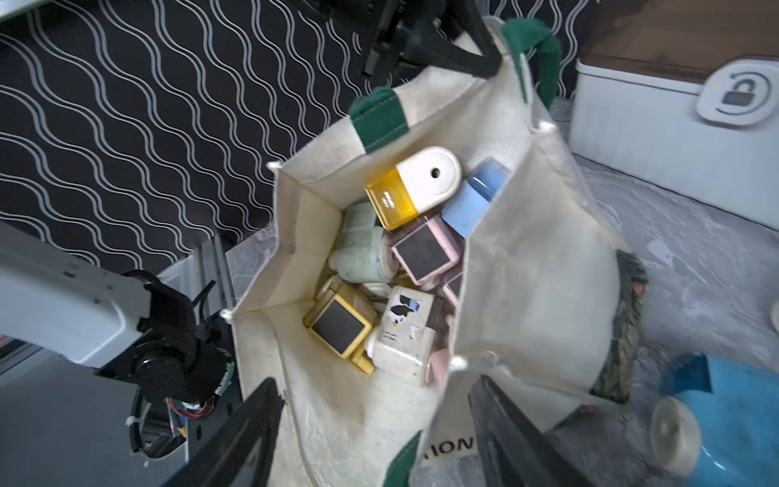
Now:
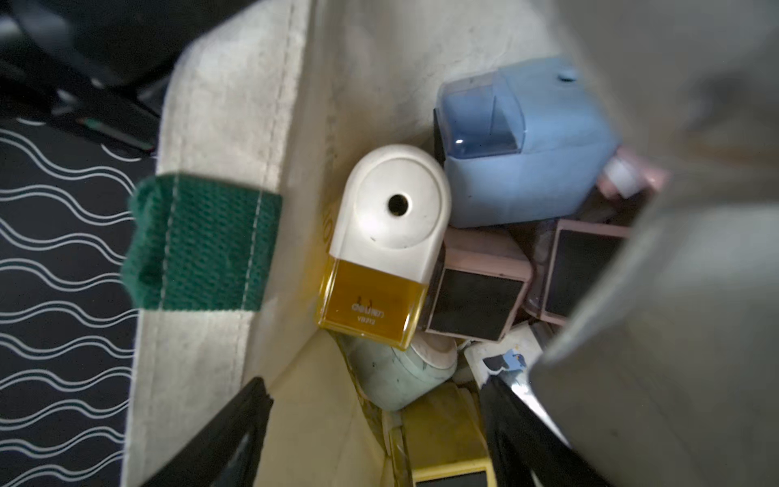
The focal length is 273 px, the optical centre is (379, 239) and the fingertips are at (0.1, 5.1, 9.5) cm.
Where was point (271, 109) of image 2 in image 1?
[433, 105]
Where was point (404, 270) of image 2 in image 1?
[416, 199]
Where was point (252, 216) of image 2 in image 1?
[397, 126]
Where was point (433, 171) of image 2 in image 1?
[457, 173]
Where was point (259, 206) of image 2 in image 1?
[400, 123]
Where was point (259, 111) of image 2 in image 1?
[430, 103]
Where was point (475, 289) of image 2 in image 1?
[429, 245]
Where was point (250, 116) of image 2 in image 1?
[427, 102]
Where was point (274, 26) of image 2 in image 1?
[456, 84]
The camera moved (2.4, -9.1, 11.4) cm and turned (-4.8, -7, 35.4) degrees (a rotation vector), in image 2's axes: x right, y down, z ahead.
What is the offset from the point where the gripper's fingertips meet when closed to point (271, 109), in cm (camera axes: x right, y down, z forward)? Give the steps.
In image 1: (433, 105)
Lens distortion: small, but non-square pixels can throw off triangulation
Depth by eye ~ 8.1 cm
Right of the camera ~ -3.2 cm
Down from the camera ~ -3.6 cm
Offset = (right, down, depth) - fingertips = (-3.2, -3.6, 8.1) - (0.1, 5.1, 9.5) = (-3.3, -8.7, -1.4) cm
If I closed now, would that point be between the fingertips? no
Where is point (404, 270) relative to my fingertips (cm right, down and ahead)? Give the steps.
In image 1: (416, 199)
Lens distortion: small
Corrected for the turn = (416, 199) rotated by (4.8, 7, -35.4) degrees = (411, 151)
Disparity in y = 151 - 270 = -119 px
Pixels from centre = 151 - 239 = -88 px
Depth = (focal length * move down - pixels from centre * move ahead) / disparity = (273 * (-9.1) - (-88) * 11.4) / (-119) = (-2484.3 - (-1003.2)) / (-119) = -1481.1 / (-119) = 12.4 cm
Right of the camera = (x - centre x) * depth / focal length = (404 - 379) * 12.4 / 273 = 1.1 cm
Down from the camera = (y - centre y) * depth / focal length = (270 - 239) * 12.4 / 273 = 1.4 cm
Offset = (right, down, depth) - fingertips = (1.1, 1.4, 12.4) - (0.1, 5.1, 9.5) = (1.0, -3.7, 2.9) cm
If I closed now, would that point be between the fingertips? no
